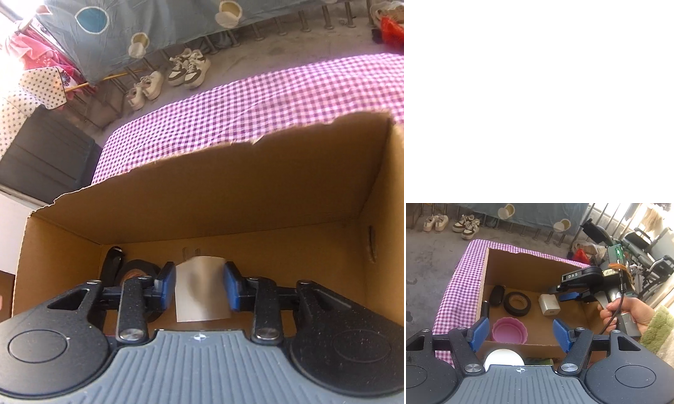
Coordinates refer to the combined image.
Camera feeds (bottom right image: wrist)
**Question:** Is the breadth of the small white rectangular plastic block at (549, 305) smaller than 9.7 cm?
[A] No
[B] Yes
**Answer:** [B]

